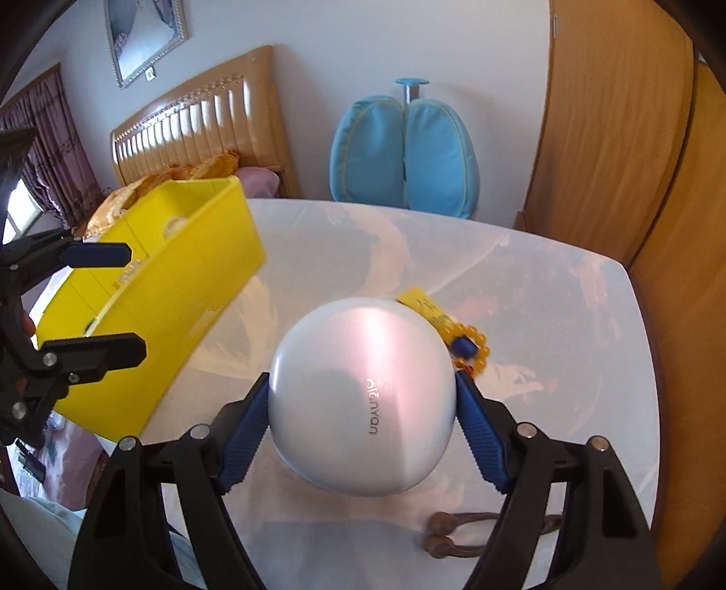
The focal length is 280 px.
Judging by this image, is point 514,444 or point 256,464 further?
point 256,464

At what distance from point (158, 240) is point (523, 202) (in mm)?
1269

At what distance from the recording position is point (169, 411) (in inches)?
8.97

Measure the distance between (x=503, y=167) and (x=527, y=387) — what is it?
1029mm

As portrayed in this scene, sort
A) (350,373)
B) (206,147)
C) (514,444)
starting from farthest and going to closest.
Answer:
(206,147)
(350,373)
(514,444)

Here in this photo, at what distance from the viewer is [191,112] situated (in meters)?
0.972

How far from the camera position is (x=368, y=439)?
0.295 feet

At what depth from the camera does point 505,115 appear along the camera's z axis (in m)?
0.757

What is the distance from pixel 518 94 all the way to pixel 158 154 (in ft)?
6.365

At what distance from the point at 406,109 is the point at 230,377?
2.492 feet

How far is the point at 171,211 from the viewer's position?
14.71 inches

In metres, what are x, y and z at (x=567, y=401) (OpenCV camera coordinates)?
(0.194, 0.096, 0.203)

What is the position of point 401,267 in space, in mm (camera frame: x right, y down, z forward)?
(42, -40, 328)

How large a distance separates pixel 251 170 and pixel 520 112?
3.733 feet

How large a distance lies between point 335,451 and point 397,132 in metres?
0.786

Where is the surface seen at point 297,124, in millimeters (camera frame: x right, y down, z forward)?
(-310, -797, 1039)

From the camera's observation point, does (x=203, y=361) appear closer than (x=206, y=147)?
Yes

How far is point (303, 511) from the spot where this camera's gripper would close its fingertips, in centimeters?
14.7

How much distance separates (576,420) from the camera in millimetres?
188

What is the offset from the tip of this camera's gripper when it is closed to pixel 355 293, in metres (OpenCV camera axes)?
(-0.013, -0.045, 0.180)

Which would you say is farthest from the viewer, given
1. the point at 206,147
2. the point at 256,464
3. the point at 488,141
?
the point at 206,147

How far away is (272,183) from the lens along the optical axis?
1.067 metres

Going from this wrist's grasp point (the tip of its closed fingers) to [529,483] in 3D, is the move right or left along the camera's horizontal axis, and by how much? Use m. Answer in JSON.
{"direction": "right", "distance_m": 0.041}

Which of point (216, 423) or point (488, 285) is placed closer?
point (216, 423)

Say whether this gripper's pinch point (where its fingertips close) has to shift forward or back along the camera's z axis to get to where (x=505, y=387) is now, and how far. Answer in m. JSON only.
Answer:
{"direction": "forward", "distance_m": 0.094}

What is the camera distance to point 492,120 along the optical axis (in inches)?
31.23

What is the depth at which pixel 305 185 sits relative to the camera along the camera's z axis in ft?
4.316
